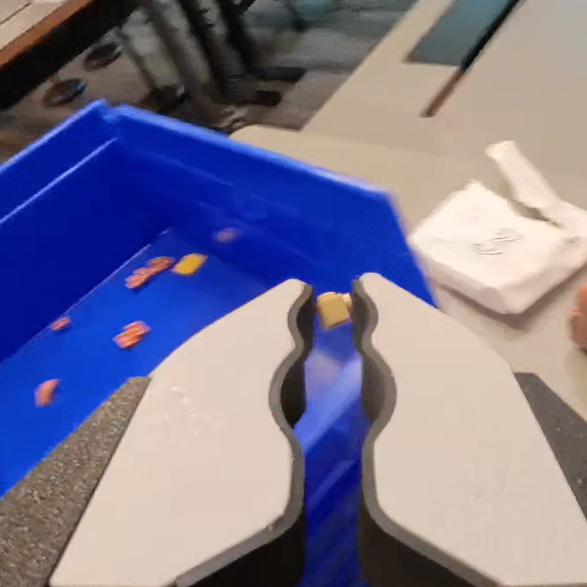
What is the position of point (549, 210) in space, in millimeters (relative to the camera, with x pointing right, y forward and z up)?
(211, 446, 66)

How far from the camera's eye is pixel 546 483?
72mm

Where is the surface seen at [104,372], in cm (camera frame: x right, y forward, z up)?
(-11.7, 36.3, -5.2)

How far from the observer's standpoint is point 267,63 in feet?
8.82

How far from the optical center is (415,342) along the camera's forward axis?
0.332 feet

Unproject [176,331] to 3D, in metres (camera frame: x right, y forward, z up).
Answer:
(-0.073, 0.363, -0.026)

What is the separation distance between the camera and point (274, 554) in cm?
6.9

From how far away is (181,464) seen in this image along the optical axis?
3.10 inches

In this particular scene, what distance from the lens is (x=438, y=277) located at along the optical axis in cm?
45.3

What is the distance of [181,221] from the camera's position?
410 mm

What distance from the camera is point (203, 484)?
7.5 centimetres

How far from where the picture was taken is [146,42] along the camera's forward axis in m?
3.37
